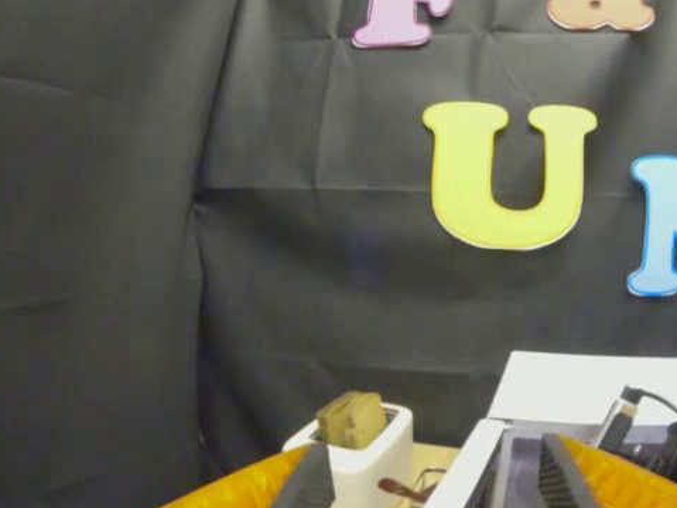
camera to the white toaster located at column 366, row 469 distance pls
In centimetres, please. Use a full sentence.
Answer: The range from the camera to the white toaster located at column 366, row 469 is 51.9 cm.
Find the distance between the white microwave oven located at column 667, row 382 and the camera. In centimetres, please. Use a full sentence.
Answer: Seen from the camera, the white microwave oven located at column 667, row 382 lies at a depth of 47.9 cm.
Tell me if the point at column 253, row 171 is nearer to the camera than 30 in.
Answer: Nope
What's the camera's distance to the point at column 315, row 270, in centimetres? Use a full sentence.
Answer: Relative to the camera, the point at column 315, row 270 sits at a depth of 92.5 cm.
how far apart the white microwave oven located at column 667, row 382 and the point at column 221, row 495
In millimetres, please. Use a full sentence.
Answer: Between the white microwave oven located at column 667, row 382 and the point at column 221, row 495, the distance is 622 mm.
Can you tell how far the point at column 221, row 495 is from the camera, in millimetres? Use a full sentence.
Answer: The camera sees the point at column 221, row 495 at a depth of 108 mm.
